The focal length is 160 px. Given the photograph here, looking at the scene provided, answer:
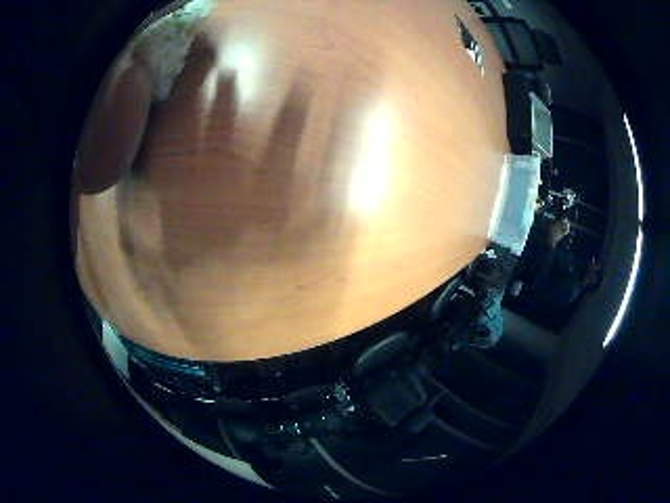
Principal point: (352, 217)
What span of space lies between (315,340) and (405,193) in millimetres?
245

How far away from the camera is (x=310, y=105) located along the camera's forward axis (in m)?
0.11

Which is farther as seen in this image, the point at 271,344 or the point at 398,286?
the point at 398,286

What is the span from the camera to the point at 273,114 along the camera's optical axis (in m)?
0.09

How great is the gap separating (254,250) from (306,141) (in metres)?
0.10

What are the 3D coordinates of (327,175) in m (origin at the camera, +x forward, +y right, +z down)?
(0.133, -0.023, -0.034)

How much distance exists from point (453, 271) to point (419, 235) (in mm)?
306

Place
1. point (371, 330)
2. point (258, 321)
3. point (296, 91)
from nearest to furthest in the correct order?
point (296, 91) → point (258, 321) → point (371, 330)

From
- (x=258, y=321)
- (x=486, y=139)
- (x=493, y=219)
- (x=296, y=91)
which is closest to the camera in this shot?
(x=296, y=91)

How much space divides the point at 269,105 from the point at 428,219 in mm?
253

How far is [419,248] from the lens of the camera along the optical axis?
0.834 feet

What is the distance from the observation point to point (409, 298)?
29.7 centimetres

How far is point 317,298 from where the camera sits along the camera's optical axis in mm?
166

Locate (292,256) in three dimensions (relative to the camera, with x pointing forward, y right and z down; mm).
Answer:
(136, -57, 39)

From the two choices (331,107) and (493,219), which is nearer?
(331,107)

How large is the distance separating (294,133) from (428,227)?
23.8 cm

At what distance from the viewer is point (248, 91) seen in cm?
7.8

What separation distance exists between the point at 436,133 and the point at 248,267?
11.02 inches

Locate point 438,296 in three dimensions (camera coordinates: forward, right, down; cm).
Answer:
(123.1, 78.6, 76.3)

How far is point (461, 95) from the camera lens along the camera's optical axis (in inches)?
8.42

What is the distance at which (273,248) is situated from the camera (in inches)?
4.88

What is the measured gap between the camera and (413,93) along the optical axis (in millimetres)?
154

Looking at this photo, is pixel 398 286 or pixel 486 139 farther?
pixel 486 139
